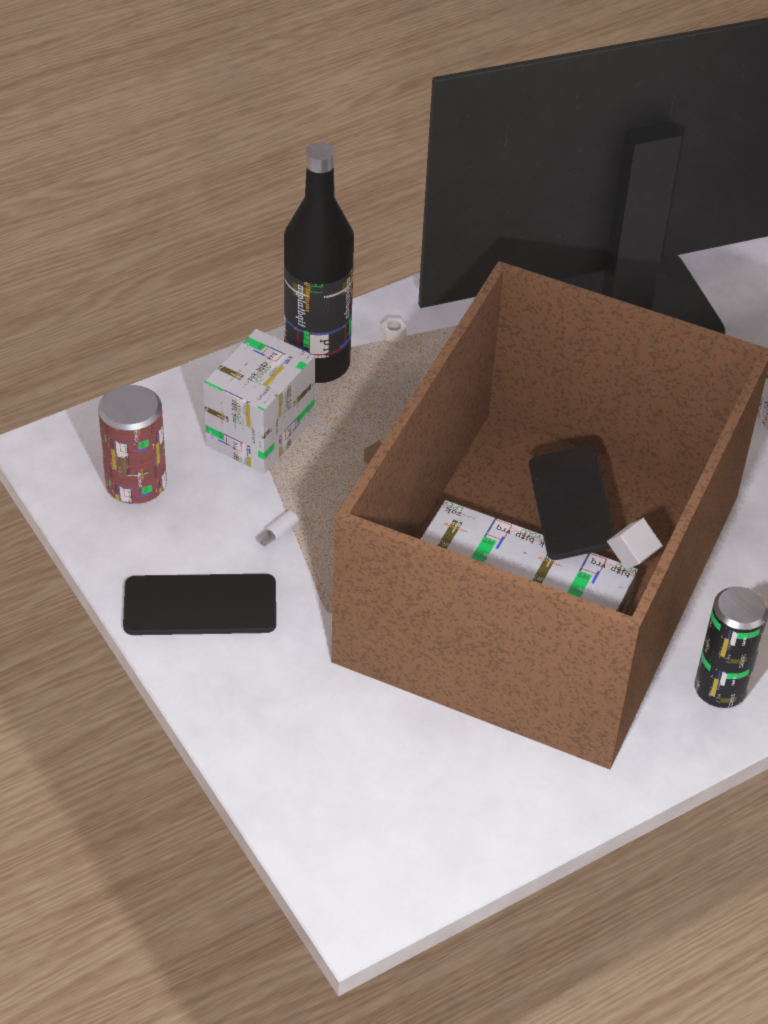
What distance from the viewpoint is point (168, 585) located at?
2.139 meters

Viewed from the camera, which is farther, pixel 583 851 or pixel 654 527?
pixel 654 527

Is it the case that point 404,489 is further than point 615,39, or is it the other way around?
point 615,39

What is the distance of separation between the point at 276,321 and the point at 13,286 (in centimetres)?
43.3

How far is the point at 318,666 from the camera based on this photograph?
6.844 feet

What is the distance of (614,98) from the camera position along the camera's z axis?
7.194ft

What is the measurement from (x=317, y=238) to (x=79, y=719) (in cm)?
88.8

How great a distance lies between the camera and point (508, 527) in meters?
2.115

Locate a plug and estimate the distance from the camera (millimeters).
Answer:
(278, 528), 2188 millimeters

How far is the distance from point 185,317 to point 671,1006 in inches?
54.46

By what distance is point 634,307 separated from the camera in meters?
2.132

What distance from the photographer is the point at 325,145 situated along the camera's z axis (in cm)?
216.2

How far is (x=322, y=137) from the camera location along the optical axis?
11.969ft

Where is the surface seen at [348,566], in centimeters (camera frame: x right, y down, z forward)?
(-3.4, 5.2, 196.8)

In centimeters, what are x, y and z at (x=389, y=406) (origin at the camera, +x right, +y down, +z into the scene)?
(0.6, -11.9, 233.4)

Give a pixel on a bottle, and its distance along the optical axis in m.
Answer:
(319, 271), 2.229 m

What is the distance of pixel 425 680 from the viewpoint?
204.2cm

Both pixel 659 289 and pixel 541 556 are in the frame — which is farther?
pixel 659 289

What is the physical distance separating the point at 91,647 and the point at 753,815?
0.928 meters
